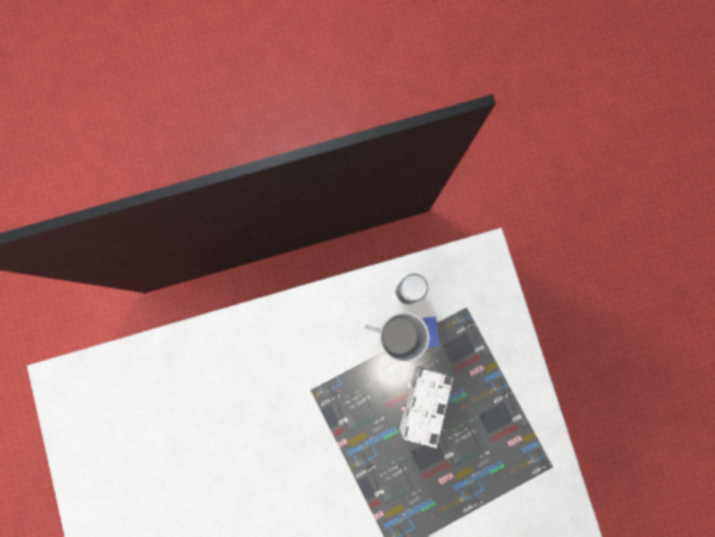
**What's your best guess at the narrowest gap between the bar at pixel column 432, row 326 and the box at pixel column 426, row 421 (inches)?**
1.7

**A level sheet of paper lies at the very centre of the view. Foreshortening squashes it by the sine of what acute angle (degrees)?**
84

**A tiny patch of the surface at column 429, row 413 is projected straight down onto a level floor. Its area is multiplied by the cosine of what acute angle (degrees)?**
0

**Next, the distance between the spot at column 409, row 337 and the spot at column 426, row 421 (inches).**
7.2

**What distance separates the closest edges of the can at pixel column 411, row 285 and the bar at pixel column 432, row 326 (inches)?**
1.4

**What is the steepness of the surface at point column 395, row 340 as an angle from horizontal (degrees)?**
0

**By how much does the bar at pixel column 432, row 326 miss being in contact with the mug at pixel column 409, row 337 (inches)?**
0.4

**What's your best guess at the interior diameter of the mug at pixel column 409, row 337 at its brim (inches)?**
3.4

